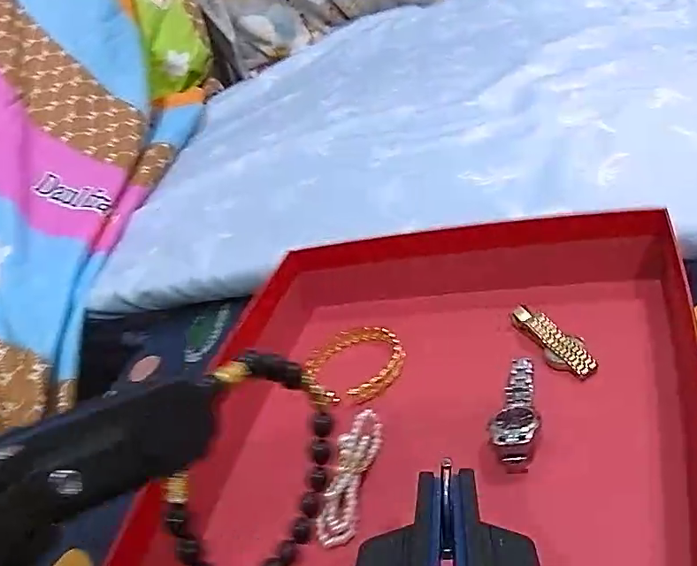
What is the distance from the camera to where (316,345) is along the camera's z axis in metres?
0.35

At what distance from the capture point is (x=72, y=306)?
1.608 feet

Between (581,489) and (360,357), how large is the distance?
15.8cm

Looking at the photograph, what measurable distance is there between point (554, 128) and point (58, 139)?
22.97 inches

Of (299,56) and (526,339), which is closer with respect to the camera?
(526,339)

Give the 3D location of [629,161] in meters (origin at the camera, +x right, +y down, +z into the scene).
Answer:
(0.191, -0.091, 0.341)

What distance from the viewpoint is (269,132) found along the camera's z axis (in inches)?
25.81

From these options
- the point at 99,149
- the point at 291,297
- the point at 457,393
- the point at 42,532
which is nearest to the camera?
the point at 42,532

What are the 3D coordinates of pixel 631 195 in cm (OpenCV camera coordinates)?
(17.4, -6.0, 30.8)

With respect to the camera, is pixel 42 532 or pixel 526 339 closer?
pixel 42 532

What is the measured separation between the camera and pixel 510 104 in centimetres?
48.2

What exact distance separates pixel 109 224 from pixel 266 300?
33.1cm

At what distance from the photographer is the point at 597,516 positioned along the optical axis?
19.0 centimetres

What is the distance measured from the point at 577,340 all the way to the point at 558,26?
1.963 ft

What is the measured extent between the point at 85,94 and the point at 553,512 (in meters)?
0.74

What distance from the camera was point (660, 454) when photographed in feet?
0.65

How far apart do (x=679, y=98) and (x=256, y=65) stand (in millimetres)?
943

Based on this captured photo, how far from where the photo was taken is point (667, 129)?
36.3 cm

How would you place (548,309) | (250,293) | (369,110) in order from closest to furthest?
(548,309), (250,293), (369,110)

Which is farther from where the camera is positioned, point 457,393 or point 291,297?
point 291,297

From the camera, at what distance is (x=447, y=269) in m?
0.33

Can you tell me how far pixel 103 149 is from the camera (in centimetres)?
64.1

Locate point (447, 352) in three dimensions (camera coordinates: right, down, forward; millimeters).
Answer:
(55, 39, 301)
